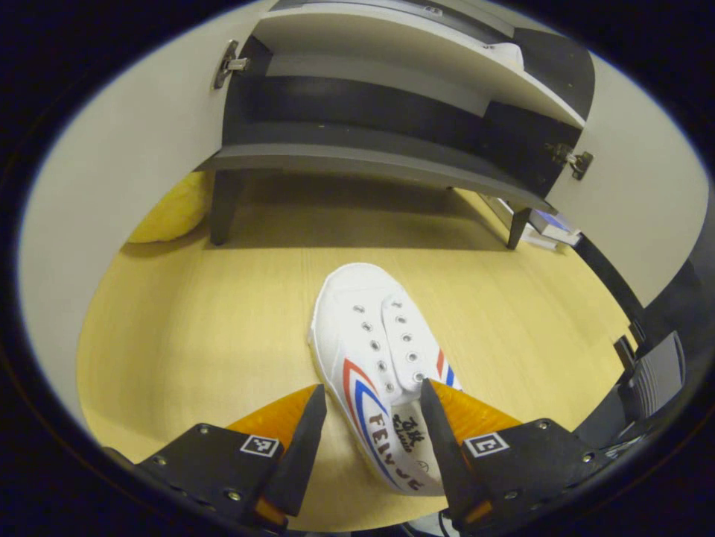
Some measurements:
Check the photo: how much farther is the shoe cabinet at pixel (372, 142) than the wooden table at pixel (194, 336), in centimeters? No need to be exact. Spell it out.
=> Ten centimetres.
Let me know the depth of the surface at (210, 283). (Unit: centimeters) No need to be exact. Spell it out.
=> Twenty-one centimetres.
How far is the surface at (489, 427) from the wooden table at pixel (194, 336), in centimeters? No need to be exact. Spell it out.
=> Twenty-three centimetres.
